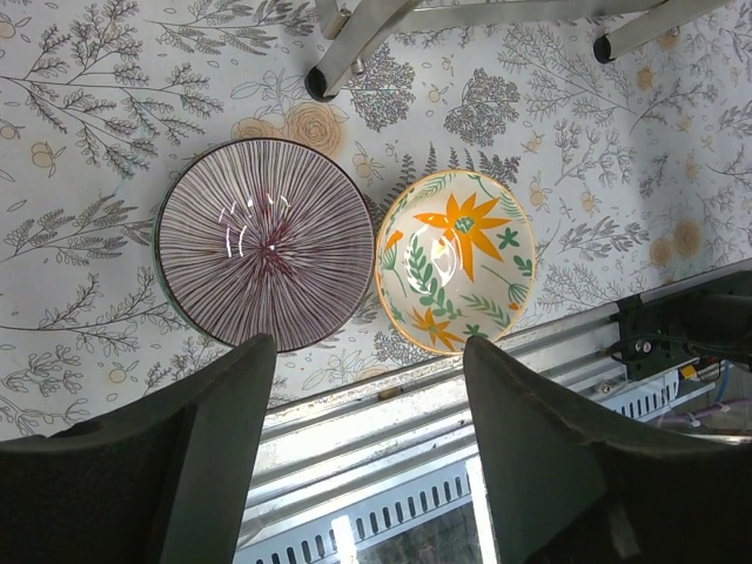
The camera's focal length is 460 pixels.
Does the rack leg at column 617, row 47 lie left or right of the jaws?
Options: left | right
right

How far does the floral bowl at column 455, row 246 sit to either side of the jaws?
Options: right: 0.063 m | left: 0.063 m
right: 0.063 m

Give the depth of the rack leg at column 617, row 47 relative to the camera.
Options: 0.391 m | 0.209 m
0.391 m

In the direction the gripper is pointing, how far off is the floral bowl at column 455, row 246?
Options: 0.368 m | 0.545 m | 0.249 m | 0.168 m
0.168 m

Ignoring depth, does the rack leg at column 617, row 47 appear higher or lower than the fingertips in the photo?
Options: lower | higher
higher

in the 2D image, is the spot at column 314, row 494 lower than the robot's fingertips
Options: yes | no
yes

